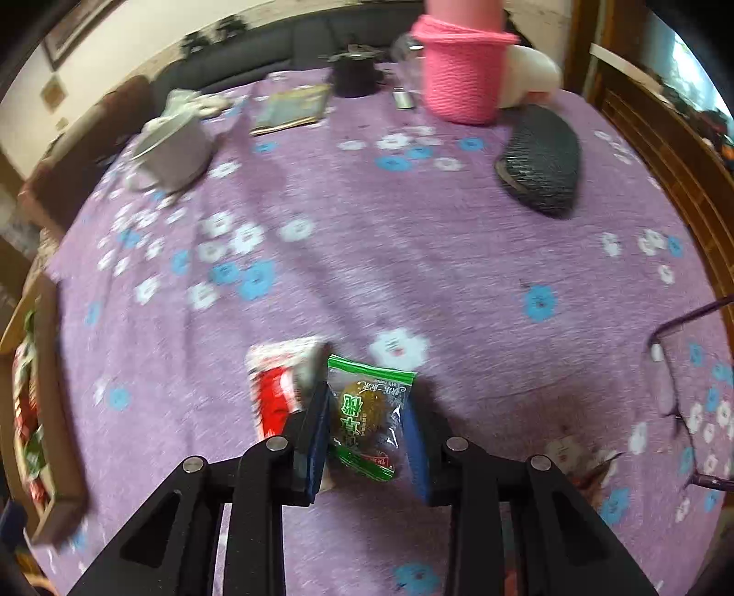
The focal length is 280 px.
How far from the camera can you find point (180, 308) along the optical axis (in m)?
0.16

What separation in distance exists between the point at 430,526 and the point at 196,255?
0.716 feet

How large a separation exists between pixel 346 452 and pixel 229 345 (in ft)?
0.29

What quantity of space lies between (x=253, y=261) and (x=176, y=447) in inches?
4.94

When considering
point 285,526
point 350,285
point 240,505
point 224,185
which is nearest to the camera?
point 240,505

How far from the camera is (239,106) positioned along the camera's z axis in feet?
0.94

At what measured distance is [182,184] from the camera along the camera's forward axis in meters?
0.22

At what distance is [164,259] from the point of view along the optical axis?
18.2 centimetres

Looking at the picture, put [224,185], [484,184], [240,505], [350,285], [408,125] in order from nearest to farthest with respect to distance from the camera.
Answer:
[240,505], [350,285], [484,184], [224,185], [408,125]

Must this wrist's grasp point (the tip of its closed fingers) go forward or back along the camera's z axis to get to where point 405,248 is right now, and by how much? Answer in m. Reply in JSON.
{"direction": "forward", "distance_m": 0.030}

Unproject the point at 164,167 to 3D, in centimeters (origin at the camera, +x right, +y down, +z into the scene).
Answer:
(-18.7, -14.1, 19.0)

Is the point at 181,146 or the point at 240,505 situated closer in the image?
the point at 240,505

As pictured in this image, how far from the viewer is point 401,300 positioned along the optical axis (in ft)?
0.48

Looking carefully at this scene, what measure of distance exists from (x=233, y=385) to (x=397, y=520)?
4.27 inches

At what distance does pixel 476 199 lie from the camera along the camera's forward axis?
0.557 ft

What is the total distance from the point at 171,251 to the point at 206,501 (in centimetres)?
19.7

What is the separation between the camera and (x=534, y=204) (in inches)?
6.01

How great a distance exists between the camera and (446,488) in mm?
63

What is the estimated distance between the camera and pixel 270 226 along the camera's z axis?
17.7 centimetres

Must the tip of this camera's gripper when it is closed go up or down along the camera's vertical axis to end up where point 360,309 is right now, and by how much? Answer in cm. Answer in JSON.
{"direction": "up", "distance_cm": 4.0}

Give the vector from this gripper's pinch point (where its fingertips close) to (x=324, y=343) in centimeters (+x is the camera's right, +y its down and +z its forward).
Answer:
(-2.1, -2.3, 1.1)

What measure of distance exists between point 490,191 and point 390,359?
0.14 meters

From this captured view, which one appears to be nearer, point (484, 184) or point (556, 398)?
point (556, 398)

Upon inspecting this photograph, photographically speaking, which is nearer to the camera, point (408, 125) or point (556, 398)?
point (556, 398)

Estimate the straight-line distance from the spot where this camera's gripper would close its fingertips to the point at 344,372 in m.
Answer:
0.02

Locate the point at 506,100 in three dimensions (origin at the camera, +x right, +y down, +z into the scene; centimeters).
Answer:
(14.7, -22.1, 19.6)

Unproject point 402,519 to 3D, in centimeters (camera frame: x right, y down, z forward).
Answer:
(1.8, 9.3, 10.4)
